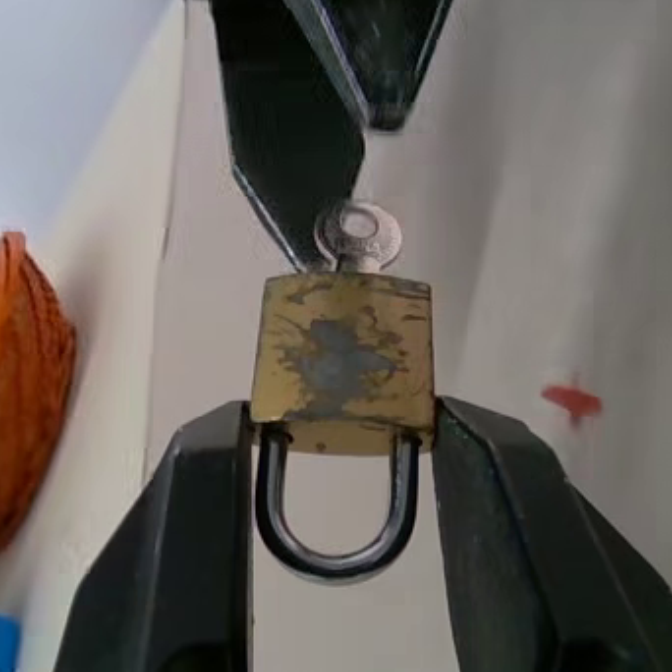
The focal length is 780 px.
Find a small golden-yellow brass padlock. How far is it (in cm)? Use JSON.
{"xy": [342, 374], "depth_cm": 9.5}
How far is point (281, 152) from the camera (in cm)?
15.7
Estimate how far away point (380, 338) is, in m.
0.098
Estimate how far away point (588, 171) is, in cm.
15.9
